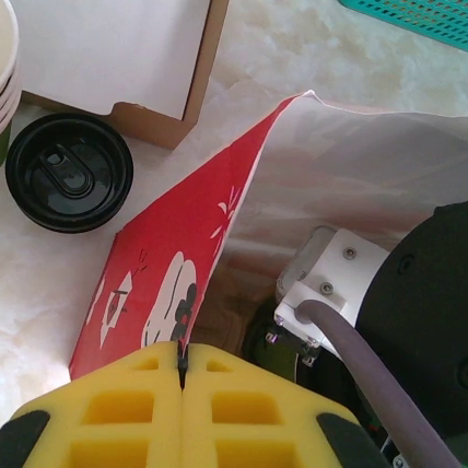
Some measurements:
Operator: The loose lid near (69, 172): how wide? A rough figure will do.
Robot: approx. 4 inches
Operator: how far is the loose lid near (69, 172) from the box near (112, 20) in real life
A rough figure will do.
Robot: approx. 6 inches
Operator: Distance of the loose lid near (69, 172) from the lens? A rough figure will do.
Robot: approx. 13 inches
